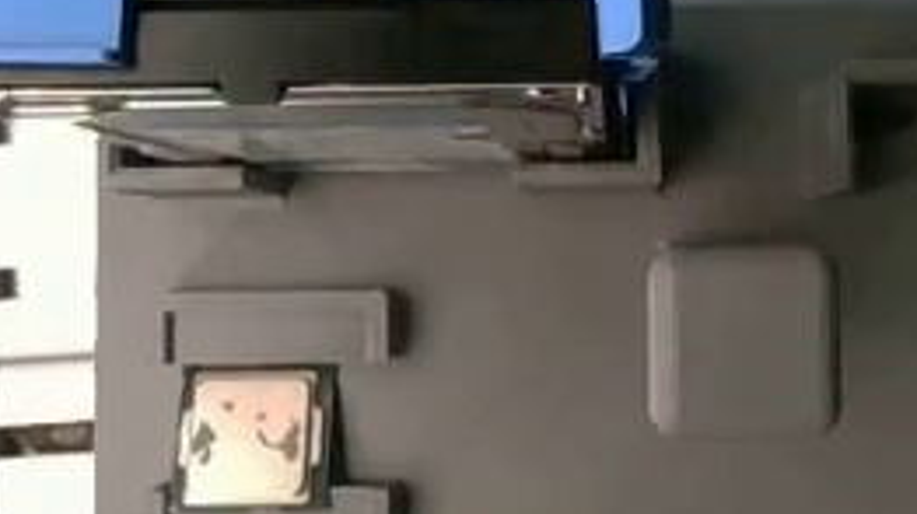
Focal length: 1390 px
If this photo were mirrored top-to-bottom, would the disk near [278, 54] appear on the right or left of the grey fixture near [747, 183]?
left
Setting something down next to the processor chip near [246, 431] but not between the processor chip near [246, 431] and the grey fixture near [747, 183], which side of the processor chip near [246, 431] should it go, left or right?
left
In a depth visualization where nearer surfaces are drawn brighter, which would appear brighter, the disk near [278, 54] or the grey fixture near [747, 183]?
the disk
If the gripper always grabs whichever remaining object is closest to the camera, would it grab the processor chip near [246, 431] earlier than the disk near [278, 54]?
no
